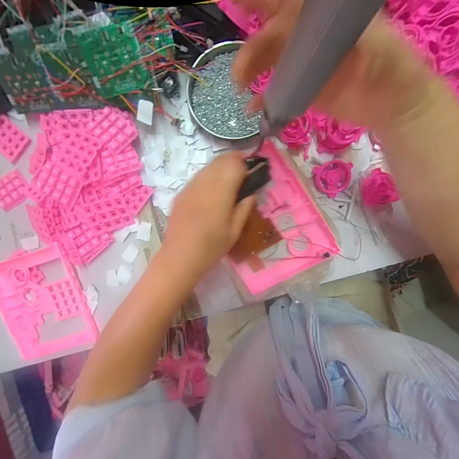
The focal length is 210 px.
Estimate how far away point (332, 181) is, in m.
0.302
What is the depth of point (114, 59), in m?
0.268
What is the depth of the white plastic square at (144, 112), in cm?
29.8
